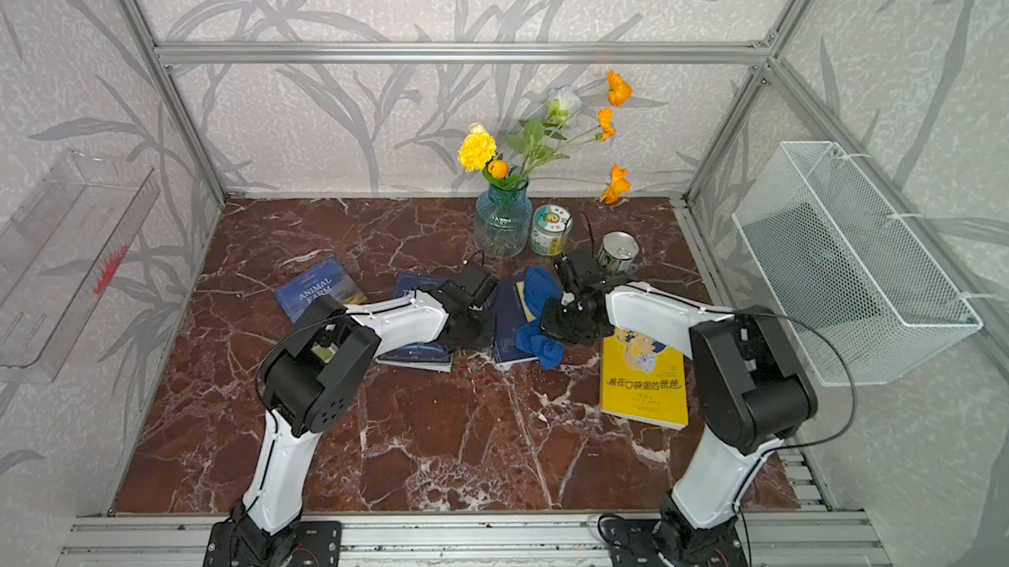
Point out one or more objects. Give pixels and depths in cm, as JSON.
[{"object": "white wire mesh basket", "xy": [888, 316], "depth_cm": 60.1}, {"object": "glass vase with flowers", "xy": [504, 216], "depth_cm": 104.2}, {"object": "aluminium front rail frame", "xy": [789, 550], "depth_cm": 77.3}, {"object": "green labelled tin can", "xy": [552, 221], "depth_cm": 106.8}]
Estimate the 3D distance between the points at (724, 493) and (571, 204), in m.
0.750
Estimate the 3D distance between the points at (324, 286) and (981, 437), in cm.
102.5
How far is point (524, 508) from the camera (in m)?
0.792
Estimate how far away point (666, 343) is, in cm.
60.6
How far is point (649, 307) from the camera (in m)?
0.625
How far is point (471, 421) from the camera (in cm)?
88.3
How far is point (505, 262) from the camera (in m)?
1.121
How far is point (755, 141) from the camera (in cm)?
104.7
